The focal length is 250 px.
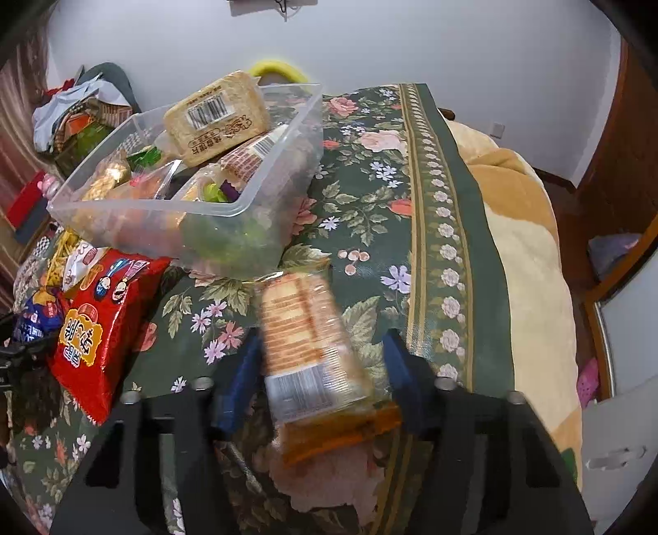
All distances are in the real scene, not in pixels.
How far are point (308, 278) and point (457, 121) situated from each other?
145.0 cm

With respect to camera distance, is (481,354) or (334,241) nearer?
(481,354)

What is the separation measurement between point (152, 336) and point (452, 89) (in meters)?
1.458

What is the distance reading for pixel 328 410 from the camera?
0.082 m

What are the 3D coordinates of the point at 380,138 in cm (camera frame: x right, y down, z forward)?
(6.3, -14.5, 24.0)

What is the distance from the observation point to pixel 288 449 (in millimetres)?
83

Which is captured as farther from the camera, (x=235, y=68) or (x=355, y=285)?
(x=235, y=68)

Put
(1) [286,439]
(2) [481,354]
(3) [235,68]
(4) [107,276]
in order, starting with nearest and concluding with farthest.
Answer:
(1) [286,439], (2) [481,354], (4) [107,276], (3) [235,68]

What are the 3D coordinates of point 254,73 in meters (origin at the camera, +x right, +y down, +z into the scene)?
(-0.330, -0.980, 0.929)

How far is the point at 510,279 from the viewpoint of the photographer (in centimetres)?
12.9

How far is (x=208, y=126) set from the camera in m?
0.146

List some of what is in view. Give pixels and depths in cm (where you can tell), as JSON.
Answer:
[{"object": "cracker packet", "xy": [309, 346], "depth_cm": 9.9}, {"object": "red bag", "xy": [95, 325]}, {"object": "bin", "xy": [198, 214], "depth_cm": 9.5}, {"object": "beige blanket", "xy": [522, 263], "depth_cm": 13.9}]

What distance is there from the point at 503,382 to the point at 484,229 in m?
0.103

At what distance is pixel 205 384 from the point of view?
0.242 ft

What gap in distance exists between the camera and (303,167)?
0.160m

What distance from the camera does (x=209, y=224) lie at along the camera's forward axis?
102mm

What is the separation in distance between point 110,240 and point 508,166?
371 millimetres

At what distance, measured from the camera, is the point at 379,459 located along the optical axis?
3.28 inches
